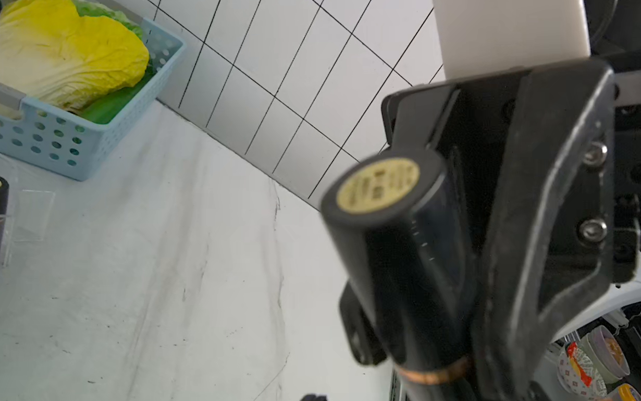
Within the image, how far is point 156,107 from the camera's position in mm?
614

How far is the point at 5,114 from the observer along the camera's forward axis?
0.400m

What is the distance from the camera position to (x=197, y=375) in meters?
0.369

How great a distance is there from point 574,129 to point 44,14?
1.831 feet

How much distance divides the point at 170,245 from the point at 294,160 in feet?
0.956

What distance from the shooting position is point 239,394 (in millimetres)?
374

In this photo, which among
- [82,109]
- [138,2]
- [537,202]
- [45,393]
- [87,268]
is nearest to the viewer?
[537,202]

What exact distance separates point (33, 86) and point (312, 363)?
1.333 feet

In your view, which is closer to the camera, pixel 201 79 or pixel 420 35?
pixel 420 35

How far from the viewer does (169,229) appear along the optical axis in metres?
0.470

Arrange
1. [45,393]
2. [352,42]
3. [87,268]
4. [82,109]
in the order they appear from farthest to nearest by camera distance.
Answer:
[352,42] → [82,109] → [87,268] → [45,393]

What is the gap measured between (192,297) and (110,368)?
94mm

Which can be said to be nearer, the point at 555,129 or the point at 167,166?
the point at 555,129

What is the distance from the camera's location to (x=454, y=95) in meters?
0.107

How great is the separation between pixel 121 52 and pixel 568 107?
0.561 m

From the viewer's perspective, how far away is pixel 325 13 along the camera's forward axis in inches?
22.15

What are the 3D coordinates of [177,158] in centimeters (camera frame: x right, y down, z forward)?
(-19.3, -5.6, 56.2)

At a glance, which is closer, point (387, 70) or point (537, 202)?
point (537, 202)

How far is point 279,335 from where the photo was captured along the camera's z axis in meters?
0.440

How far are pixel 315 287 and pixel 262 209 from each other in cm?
14.3

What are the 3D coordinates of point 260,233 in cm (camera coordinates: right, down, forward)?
(-7.9, 4.6, 54.1)

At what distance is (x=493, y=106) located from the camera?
104mm

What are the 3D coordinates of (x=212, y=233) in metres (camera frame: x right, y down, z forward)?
(-0.131, 0.041, 0.497)
